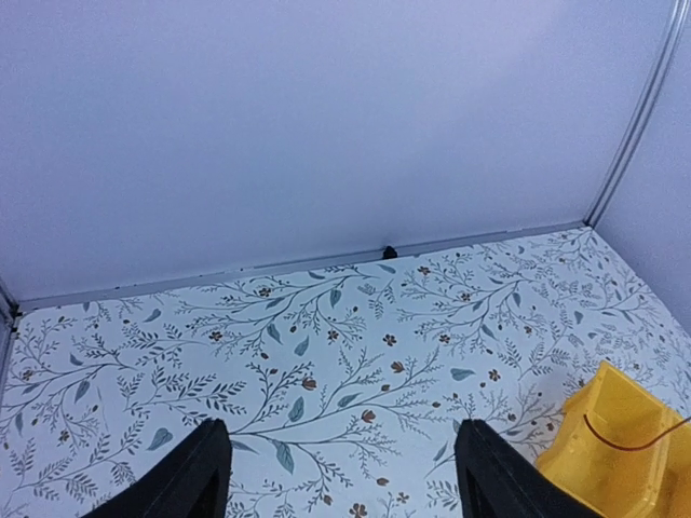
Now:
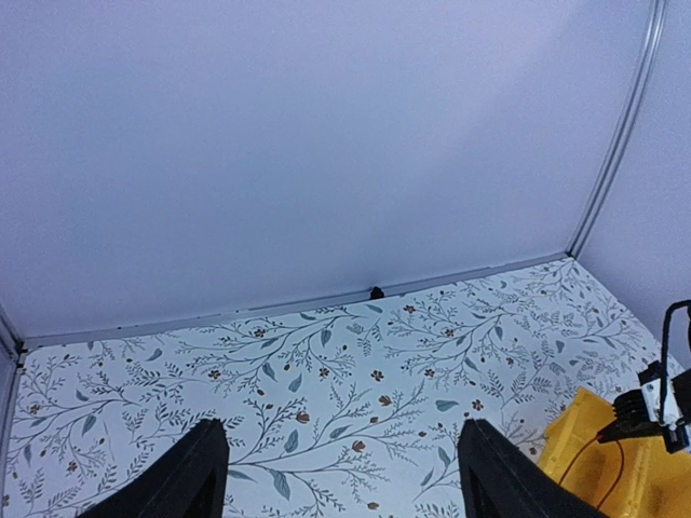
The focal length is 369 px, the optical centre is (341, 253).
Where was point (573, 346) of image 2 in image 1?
[592, 318]
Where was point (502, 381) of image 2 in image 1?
[520, 351]
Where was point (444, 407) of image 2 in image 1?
[459, 376]
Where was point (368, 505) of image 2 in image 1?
[377, 481]
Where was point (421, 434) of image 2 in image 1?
[435, 404]
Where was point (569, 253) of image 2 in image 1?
[587, 222]
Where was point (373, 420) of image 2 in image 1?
[384, 388]
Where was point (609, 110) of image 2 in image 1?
[635, 76]
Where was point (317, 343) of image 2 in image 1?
[326, 304]
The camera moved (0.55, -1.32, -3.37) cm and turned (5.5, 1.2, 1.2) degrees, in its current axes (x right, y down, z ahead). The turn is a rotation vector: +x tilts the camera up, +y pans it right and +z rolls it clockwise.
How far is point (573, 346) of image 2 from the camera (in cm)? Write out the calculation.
In image 1: (592, 318)
Lens distortion: too large to triangulate
Depth ≈ 53.7 cm
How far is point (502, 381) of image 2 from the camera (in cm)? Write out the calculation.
In image 1: (520, 351)
Lens distortion: too large to triangulate
Depth ≈ 47.5 cm
